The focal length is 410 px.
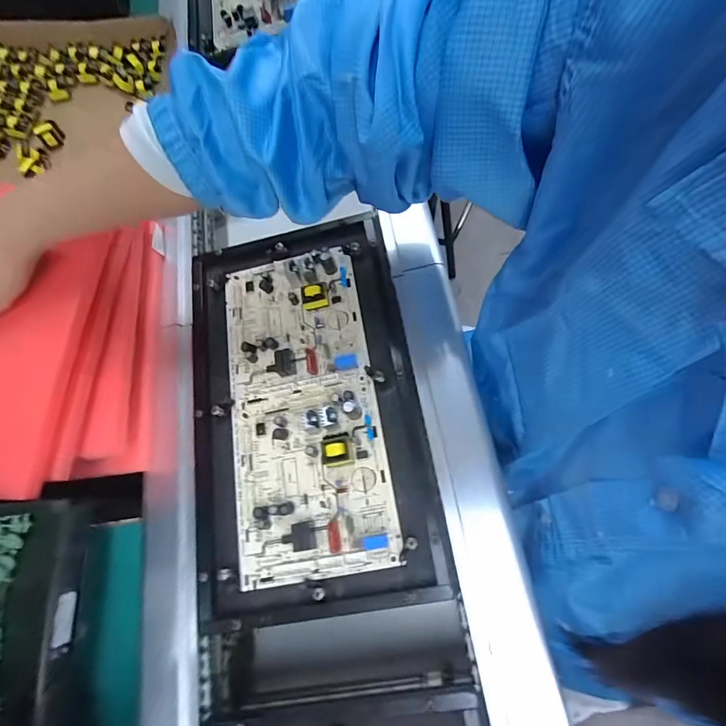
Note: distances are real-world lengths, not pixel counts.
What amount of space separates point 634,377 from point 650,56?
0.133 metres

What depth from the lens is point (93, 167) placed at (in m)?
0.495

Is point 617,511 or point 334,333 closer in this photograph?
point 617,511

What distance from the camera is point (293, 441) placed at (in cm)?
35.3

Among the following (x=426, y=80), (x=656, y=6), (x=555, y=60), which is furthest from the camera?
(x=426, y=80)

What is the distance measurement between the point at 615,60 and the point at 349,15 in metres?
0.144

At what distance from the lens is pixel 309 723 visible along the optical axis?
0.289 m

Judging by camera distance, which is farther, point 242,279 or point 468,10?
point 242,279

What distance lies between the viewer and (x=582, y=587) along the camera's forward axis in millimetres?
261

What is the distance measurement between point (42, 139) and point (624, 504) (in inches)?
25.85

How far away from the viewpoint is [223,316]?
405 millimetres

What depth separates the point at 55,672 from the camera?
0.266 metres

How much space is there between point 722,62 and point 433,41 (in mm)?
116

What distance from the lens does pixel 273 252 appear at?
40.7 cm

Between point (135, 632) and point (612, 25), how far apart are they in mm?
472

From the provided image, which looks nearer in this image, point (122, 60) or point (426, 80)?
point (426, 80)

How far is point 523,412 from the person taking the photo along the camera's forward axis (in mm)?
312

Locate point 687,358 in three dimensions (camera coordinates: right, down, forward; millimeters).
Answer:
(143, -2, 181)

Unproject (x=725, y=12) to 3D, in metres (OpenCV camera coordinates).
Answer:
(0.120, -0.117, 0.137)

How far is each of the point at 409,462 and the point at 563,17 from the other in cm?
28.1

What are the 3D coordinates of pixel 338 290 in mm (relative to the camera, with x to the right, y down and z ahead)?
(-23, -69, 393)

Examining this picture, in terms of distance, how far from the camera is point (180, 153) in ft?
0.840

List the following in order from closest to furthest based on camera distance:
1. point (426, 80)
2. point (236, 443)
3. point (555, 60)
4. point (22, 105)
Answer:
point (555, 60) → point (426, 80) → point (236, 443) → point (22, 105)
